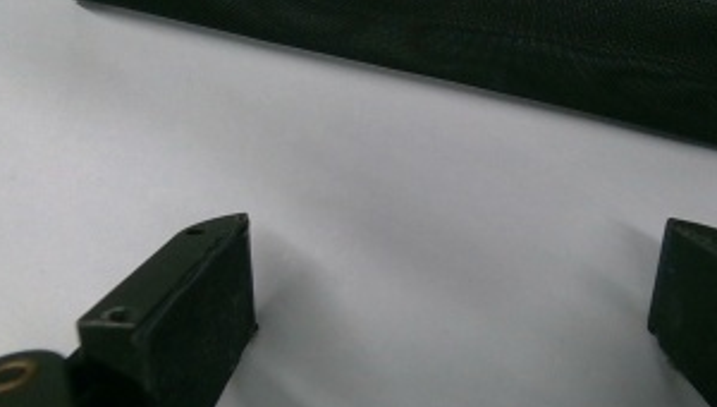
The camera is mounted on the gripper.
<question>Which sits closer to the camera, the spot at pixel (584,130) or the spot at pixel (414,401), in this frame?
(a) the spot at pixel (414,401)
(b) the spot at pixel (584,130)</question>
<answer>a</answer>
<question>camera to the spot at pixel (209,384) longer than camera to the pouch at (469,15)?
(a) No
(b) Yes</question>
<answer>a</answer>
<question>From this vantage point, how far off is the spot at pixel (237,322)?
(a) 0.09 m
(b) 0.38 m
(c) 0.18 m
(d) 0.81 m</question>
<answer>a</answer>
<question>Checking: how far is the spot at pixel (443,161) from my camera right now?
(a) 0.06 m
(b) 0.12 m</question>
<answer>b</answer>
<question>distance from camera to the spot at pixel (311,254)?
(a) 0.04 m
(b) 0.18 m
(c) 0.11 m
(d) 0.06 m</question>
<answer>c</answer>
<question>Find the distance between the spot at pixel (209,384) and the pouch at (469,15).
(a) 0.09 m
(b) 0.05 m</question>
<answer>a</answer>
